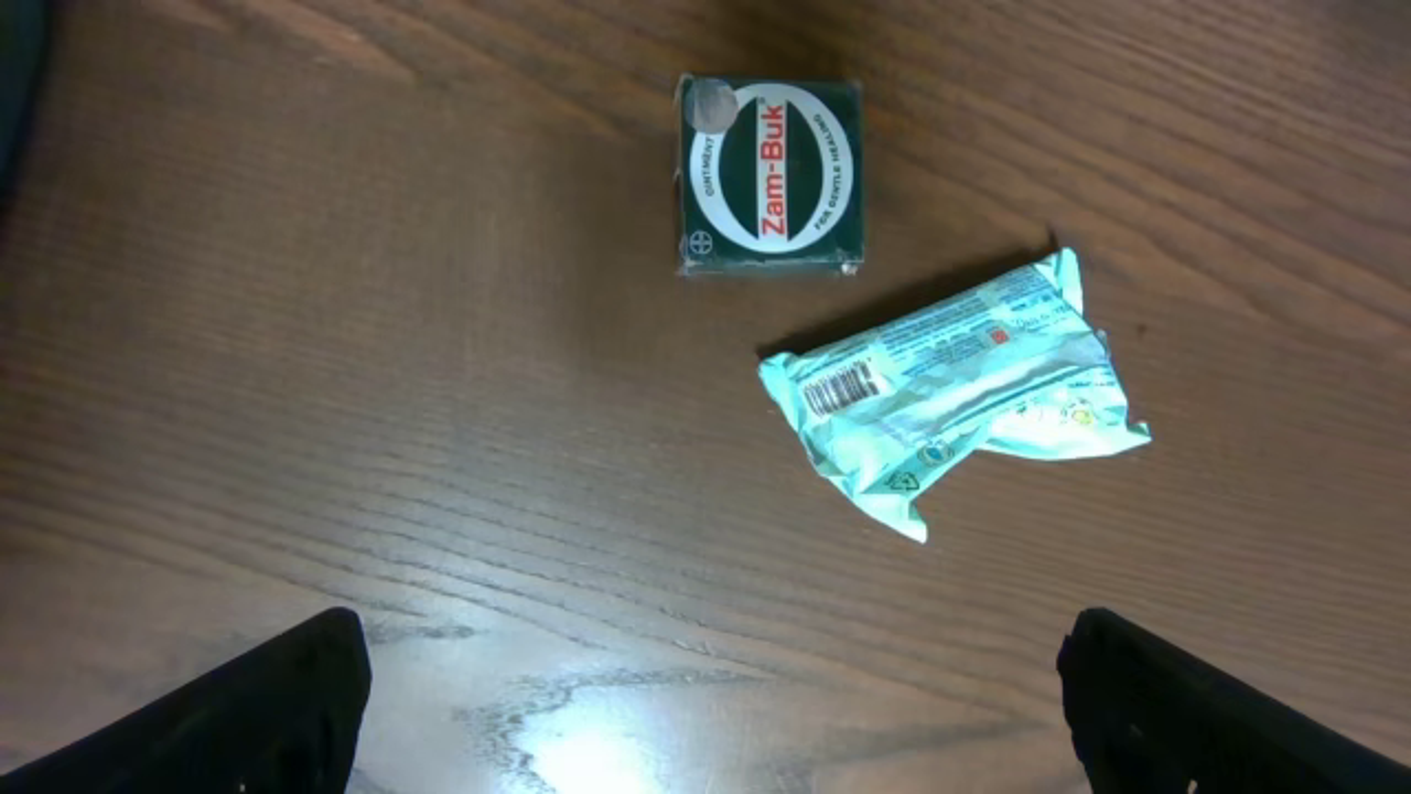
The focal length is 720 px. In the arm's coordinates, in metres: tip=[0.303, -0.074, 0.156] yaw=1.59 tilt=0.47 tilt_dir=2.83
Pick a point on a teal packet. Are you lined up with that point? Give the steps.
Teal packet: at (982, 373)
Going straight down, the gripper lands at: (633, 487)
Error right in the picture ≈ 0.115 m
Error up in the picture ≈ 0.042 m
Picture right, in the arm's axes = (cos(yaw), sin(yaw)) = (cos(1.59), sin(1.59)) = (-0.019, 1.000)
Picture up, in the arm's axes = (-sin(yaw), cos(yaw)) = (-1.000, -0.019)
Move = error right * picture right + error up * picture up = 0.115 * (-0.019, 1.000) + 0.042 * (-1.000, -0.019) = (-0.044, 0.114) m
Goal = tip + move = (0.303, -0.074) + (-0.044, 0.114) = (0.259, 0.040) m
Length of the move = sqrt((-0.044)^2 + 0.114^2) = 0.122 m
Lined up (within 0.02 m)? 0.122 >= 0.02, so no
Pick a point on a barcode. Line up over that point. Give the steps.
Barcode: at (845, 387)
Going straight down, the gripper lands at: (633, 487)
Error right in the picture ≈ 0.071 m
Error up in the picture ≈ 0.037 m
Picture right, in the arm's axes = (cos(yaw), sin(yaw)) = (cos(1.59), sin(1.59)) = (-0.019, 1.000)
Picture up, in the arm's axes = (-sin(yaw), cos(yaw)) = (-1.000, -0.019)
Move = error right * picture right + error up * picture up = 0.071 * (-0.019, 1.000) + 0.037 * (-1.000, -0.019) = (-0.038, 0.070) m
Goal = tip + move = (0.303, -0.074) + (-0.038, 0.070) = (0.265, -0.004) m
Length of the move = sqrt((-0.038)^2 + 0.070^2) = 0.080 m
Lined up before moving (within 0.02 m)? 0.080 >= 0.02, so no
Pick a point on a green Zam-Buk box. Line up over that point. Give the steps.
Green Zam-Buk box: at (772, 131)
Going straight down, the gripper lands at: (633, 487)
Error right in the picture ≈ 0.043 m
Error up in the picture ≈ 0.122 m
Picture right, in the arm's axes = (cos(yaw), sin(yaw)) = (cos(1.59), sin(1.59)) = (-0.019, 1.000)
Picture up, in the arm's axes = (-sin(yaw), cos(yaw)) = (-1.000, -0.019)
Move = error right * picture right + error up * picture up = 0.043 * (-0.019, 1.000) + 0.122 * (-1.000, -0.019) = (-0.123, 0.041) m
Goal = tip + move = (0.303, -0.074) + (-0.123, 0.041) = (0.180, -0.033) m
Length of the move = sqrt((-0.123)^2 + 0.041^2) = 0.130 m
Lined up before moving (within 0.02 m)? 0.130 >= 0.02, so no
